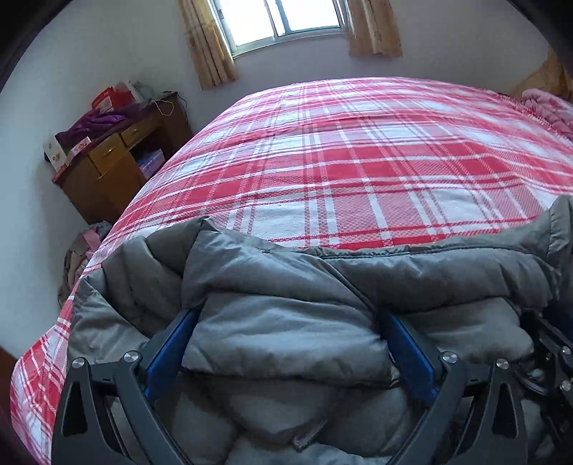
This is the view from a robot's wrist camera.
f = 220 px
### Of pixel (133,194) and the bed near (358,161), which lies nearer to the camera?
bed near (358,161)

### Depth estimate for pixel (239,186), please. (in inches)
9

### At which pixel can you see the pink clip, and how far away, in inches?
no pink clip in this image

